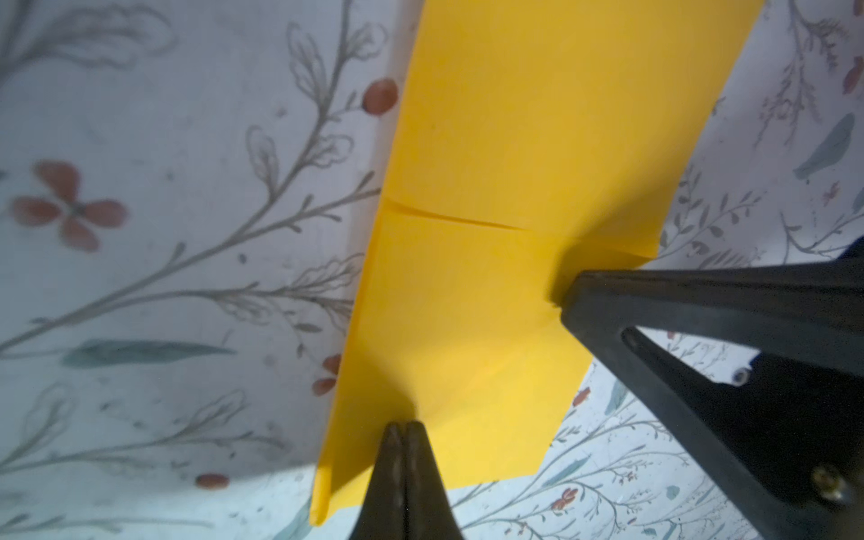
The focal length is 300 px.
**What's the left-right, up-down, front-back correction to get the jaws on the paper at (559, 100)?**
1.5 inches to the right, 3.5 inches up, 0.9 inches forward

